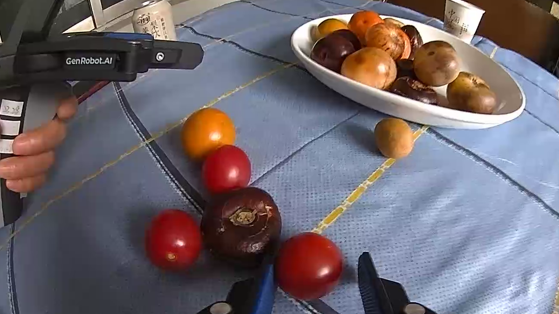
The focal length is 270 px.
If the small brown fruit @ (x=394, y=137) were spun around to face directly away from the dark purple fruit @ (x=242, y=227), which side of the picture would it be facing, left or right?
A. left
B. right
B

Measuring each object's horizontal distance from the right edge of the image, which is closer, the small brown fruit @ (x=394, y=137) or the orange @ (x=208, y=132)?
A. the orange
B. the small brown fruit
B

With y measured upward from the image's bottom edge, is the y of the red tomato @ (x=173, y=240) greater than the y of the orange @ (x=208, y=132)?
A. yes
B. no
B

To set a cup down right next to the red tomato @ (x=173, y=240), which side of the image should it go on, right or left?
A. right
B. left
B

